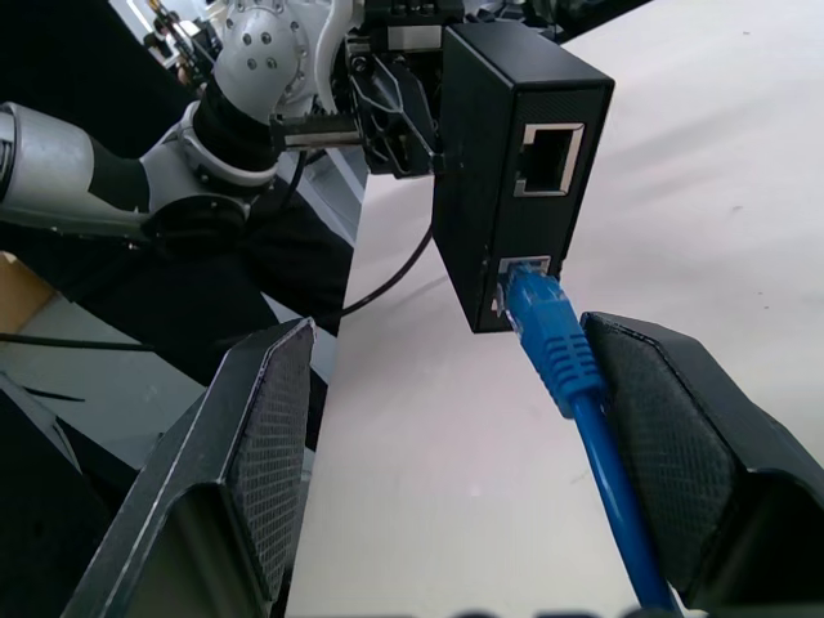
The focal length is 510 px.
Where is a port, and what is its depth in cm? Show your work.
Position in the image: (547, 157)
Opposite edges: (544, 196), (553, 124)
Apparent span = √((553 - 544)² + (196 - 124)²) = 73 px
True span ≈ 1.4 cm
Depth = focal length × true span / apparent span = 510 × 1.4 / 73 = 9.8 cm
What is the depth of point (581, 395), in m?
0.086
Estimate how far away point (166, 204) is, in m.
0.312
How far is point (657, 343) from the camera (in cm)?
7.6
